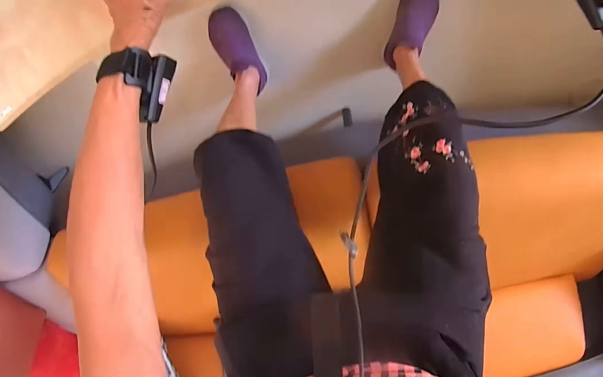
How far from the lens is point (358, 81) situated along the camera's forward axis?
1.003m

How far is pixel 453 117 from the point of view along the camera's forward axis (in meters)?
0.583

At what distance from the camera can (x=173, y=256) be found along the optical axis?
3.774ft

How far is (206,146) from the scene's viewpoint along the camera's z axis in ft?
1.986

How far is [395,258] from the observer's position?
1.473 feet

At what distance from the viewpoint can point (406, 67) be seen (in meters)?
0.731

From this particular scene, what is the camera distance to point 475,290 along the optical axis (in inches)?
16.53

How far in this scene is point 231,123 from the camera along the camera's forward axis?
26.68 inches
